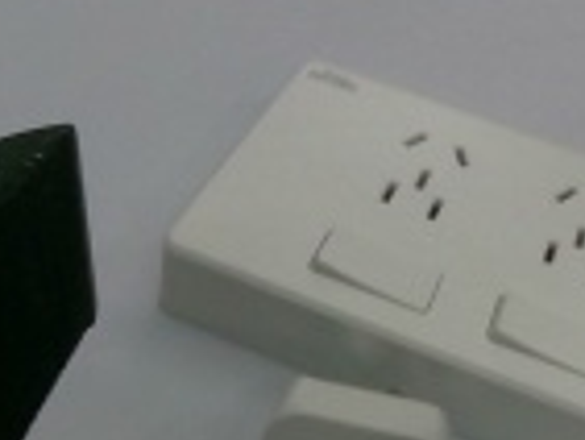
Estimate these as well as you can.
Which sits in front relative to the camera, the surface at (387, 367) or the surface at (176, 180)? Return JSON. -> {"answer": "surface at (387, 367)"}
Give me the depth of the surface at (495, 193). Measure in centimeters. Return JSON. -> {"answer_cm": 23.6}
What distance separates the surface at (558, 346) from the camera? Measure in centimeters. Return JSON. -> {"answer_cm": 20.2}
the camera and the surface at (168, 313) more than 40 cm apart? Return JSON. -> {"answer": false}
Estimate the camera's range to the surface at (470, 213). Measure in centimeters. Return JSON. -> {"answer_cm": 23.1}
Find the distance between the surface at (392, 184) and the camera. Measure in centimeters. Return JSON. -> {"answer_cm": 23.5}
